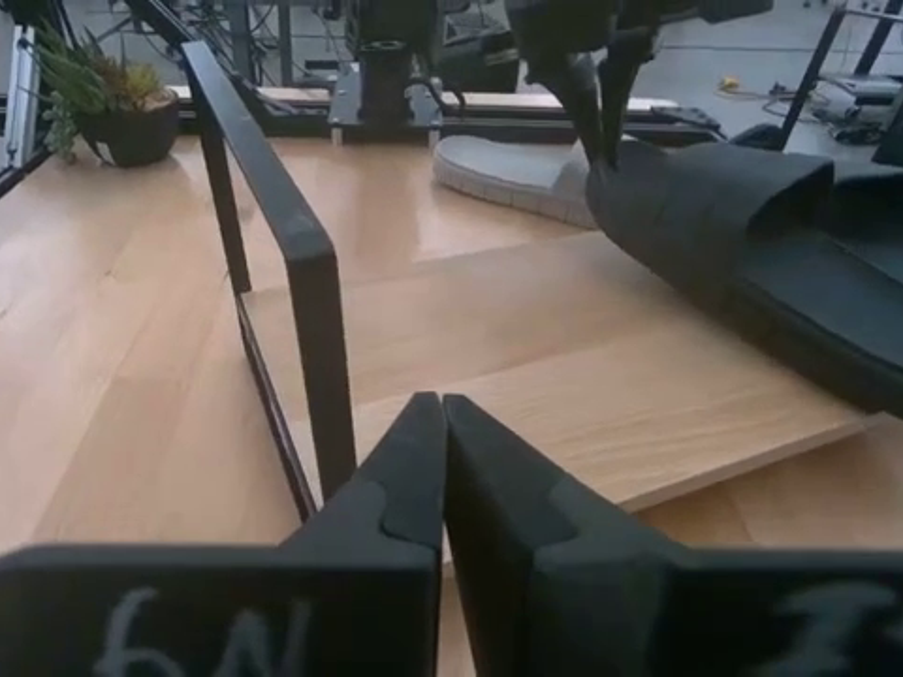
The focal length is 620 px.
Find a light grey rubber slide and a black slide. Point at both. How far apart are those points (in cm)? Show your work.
Light grey rubber slide: pixel (525, 177), depth ≈ 54.6 cm
Black slide: pixel (781, 236), depth ≈ 32.5 cm
Offset across the image ≈ 12.2 cm
Depth offset = 54.6 - 32.5 = 22.1 cm
Total distance = sqrt(offset across the image^2 + depth offset^2) = sqrt(12.2^2 + 22.1^2) = 25.2 cm
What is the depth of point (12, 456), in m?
0.307
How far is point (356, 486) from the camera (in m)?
0.074
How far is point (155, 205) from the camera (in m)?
0.537
